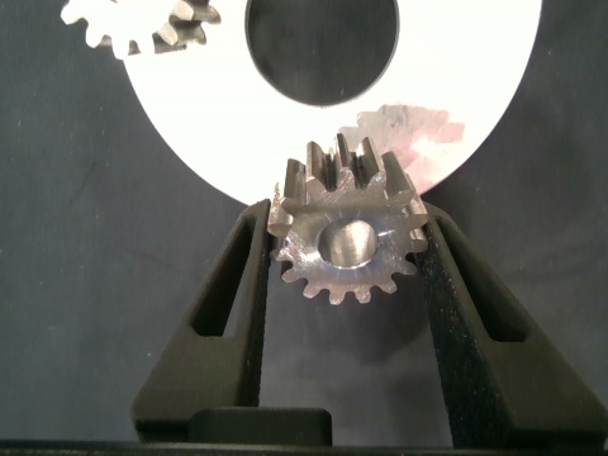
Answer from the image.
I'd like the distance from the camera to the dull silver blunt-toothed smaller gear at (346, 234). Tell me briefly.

The dull silver blunt-toothed smaller gear at (346, 234) lies at roughly 4.3 inches from the camera.

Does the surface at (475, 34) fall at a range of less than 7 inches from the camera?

yes

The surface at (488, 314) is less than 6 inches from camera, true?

yes

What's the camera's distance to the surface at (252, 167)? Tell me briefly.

The surface at (252, 167) is at a depth of 6.2 inches.

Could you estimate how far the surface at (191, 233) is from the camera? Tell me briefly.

Measured from the camera, the surface at (191, 233) is 7.1 inches away.

